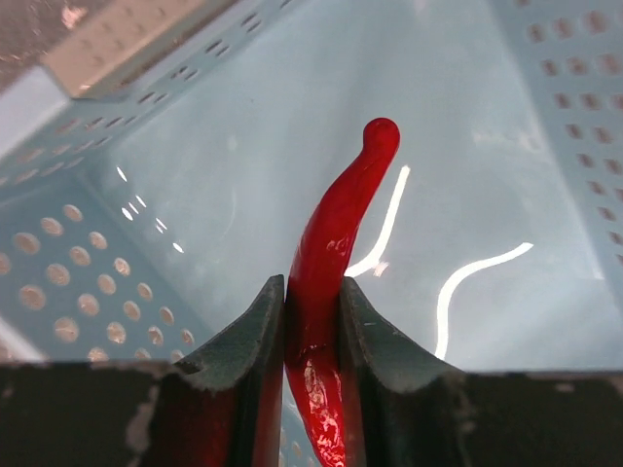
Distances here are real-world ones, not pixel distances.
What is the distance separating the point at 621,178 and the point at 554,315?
9.6 cm

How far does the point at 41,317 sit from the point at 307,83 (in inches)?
5.23

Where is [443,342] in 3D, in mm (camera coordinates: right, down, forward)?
(74, 61, 232)

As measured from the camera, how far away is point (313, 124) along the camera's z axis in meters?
0.187

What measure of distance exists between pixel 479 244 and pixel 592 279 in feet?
0.236

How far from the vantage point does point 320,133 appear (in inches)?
7.44

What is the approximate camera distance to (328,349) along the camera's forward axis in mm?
120

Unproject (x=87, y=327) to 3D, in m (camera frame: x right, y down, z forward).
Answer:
(-0.079, 0.033, 0.149)

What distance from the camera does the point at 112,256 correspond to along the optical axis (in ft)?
0.588

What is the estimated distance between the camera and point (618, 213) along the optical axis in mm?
181

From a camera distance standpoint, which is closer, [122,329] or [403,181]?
[122,329]

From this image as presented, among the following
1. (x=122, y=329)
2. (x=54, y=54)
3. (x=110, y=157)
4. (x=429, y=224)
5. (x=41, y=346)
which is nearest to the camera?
(x=54, y=54)

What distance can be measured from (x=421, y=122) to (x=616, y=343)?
7.22 inches

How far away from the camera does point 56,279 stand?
148 millimetres

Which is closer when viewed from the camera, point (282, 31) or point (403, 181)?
point (282, 31)

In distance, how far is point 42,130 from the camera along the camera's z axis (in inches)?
4.18

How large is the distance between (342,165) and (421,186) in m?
0.040

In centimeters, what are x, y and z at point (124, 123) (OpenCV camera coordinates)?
(-7.0, -4.2, 15.9)

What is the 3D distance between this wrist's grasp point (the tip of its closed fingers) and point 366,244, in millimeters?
67

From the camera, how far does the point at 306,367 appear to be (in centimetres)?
12.0

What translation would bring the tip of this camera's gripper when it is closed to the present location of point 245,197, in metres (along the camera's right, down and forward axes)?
(-0.031, -0.036, 0.047)

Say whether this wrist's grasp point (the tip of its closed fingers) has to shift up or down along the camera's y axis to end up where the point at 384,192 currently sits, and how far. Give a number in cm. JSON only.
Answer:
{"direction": "up", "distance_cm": 3.9}

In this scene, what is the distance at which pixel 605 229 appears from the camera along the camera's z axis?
19.8 cm

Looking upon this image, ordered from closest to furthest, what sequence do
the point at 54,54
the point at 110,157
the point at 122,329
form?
the point at 54,54 < the point at 122,329 < the point at 110,157

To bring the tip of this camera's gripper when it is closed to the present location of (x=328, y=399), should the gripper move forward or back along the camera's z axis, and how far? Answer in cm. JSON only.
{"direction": "back", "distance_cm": 3.0}

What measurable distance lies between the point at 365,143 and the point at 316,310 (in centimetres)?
5.0

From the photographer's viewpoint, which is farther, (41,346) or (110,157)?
(110,157)
